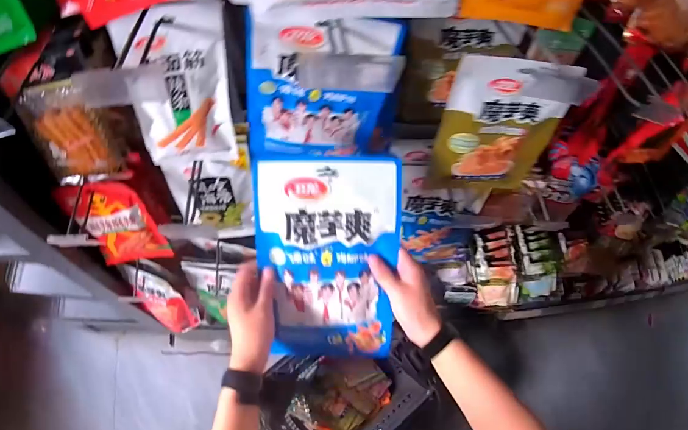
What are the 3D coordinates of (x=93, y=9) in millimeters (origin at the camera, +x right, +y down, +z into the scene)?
(-225, -204, 256)

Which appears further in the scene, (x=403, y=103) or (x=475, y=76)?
(x=403, y=103)

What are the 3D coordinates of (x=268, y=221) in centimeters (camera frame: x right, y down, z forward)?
(-8.5, 0.7, 42.1)

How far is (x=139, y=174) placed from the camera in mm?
614

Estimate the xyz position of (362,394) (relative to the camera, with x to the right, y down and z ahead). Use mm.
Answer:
(77, 612, 1185)

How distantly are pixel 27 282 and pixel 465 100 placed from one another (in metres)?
1.343

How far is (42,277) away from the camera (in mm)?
946

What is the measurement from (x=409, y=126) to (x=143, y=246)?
58.6 centimetres

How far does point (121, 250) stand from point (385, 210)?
594mm

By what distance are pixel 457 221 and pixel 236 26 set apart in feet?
1.755

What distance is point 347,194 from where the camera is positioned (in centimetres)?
42.1

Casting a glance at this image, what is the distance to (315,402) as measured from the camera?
1160mm

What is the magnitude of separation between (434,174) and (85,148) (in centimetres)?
50.3

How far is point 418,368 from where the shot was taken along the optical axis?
427 millimetres

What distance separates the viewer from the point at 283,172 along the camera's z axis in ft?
1.349

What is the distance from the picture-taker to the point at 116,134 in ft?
1.579

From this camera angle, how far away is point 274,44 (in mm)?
388

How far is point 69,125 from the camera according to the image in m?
0.404

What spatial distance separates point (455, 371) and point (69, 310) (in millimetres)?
1493
